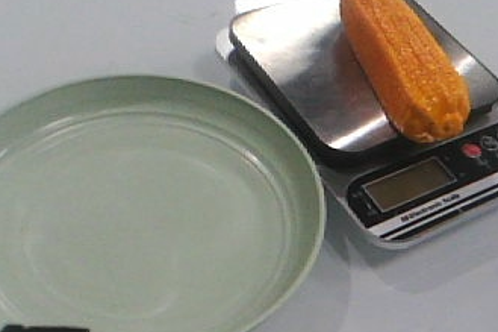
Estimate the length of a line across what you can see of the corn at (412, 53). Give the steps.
Physical size ≈ 4.3 cm
Opposite edges: (368, 78), (436, 41)
Size in pixels = √((436 - 368)² + (78 - 41)²) = 77 px
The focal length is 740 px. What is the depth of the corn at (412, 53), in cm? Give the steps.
Depth = focal length × physical size / size in pixels = 740 × 4.3 / 77 = 41.3 cm
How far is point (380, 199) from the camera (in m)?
0.413
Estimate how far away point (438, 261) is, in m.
0.421
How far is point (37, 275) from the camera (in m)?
0.375
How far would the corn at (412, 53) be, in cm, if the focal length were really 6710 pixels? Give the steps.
Depth = focal length × physical size / size in pixels = 6710 × 4.3 / 77 = 374.7 cm
